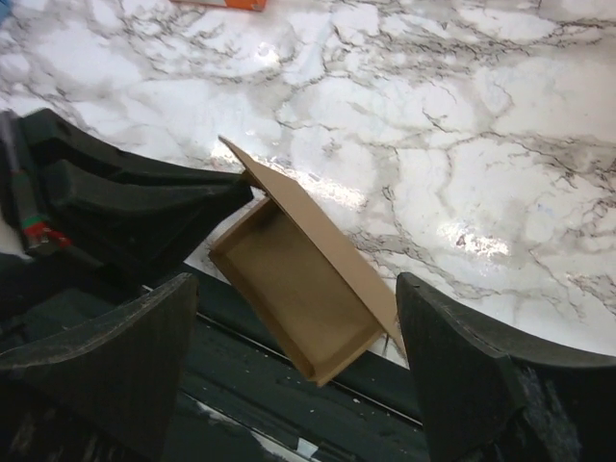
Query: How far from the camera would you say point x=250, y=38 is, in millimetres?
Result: 348mm
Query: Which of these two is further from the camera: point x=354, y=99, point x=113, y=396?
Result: point x=354, y=99
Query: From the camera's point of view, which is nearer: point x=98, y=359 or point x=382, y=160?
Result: point x=98, y=359
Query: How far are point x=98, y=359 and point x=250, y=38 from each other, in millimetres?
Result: 338mm
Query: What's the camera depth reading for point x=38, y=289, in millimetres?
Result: 181mm
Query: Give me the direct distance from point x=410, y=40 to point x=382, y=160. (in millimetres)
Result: 107mm
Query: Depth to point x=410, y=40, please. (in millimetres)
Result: 321mm
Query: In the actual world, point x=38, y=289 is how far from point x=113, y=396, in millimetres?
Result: 127mm
